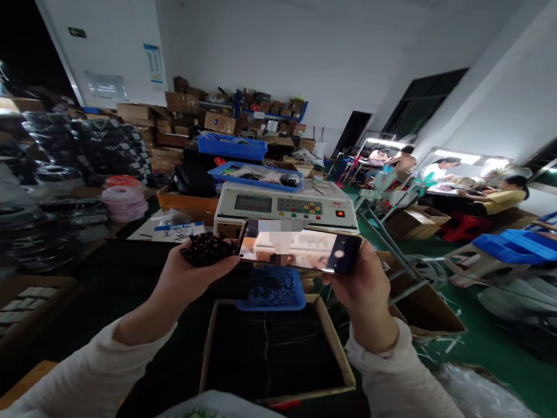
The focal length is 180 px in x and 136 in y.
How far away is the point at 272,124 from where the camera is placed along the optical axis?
318.2 cm

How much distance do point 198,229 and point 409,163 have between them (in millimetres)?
3929

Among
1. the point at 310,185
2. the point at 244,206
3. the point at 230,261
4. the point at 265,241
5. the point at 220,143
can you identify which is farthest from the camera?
the point at 220,143

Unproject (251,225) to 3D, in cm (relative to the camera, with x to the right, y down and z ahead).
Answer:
(-3.6, 2.9, 23.6)

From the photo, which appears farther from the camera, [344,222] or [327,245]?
[344,222]

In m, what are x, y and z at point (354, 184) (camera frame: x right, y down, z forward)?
(1.679, -0.714, 4.206)

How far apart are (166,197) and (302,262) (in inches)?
28.82

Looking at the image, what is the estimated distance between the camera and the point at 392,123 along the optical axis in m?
4.25

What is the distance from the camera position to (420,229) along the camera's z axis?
2601 millimetres

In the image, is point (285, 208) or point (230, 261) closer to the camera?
point (230, 261)

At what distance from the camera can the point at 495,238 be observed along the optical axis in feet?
6.60

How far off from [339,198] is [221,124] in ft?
8.72

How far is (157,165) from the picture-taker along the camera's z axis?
2841 millimetres

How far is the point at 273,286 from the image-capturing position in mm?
639

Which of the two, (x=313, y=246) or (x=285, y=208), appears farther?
(x=285, y=208)

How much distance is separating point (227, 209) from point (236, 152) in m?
0.57

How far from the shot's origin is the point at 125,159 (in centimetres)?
192.7

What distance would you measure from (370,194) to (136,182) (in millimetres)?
2291

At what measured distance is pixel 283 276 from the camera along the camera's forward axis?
68.6 cm

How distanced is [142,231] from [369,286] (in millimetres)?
912

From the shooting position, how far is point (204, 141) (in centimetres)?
92.5

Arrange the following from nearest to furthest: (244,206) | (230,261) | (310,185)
(230,261) < (244,206) < (310,185)

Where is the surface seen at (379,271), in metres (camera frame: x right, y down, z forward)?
(0.116, 0.096, 0.217)
